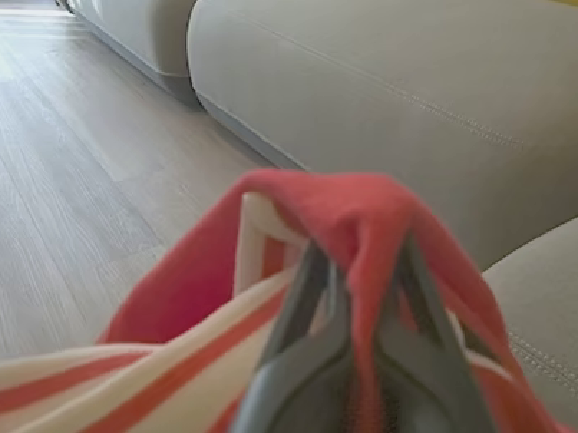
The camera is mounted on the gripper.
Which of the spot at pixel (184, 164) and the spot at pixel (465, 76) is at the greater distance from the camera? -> spot at pixel (184, 164)
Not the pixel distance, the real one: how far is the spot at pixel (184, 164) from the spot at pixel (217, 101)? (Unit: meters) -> 0.17
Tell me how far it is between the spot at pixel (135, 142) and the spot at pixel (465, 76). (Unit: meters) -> 1.05
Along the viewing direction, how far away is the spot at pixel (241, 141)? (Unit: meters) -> 1.78
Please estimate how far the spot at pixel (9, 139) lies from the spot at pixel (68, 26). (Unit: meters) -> 1.15
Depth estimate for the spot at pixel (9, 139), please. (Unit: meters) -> 1.93
